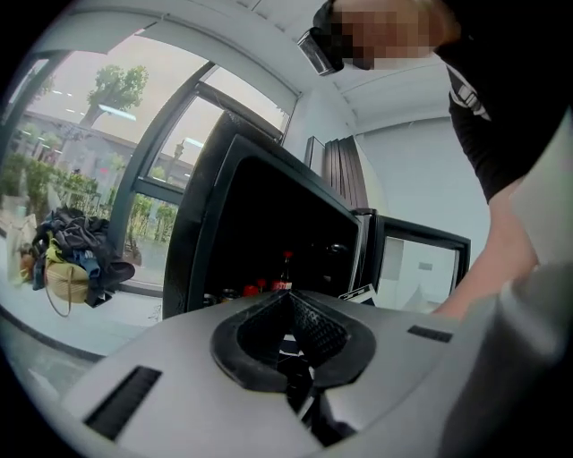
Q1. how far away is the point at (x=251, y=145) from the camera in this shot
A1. 125 mm

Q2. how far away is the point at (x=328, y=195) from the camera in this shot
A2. 220 mm

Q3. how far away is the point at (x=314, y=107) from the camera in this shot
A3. 1076 mm

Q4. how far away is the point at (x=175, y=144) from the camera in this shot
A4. 657 mm

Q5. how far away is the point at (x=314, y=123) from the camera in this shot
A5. 1069 mm

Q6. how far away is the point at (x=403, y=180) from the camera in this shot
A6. 1251 mm

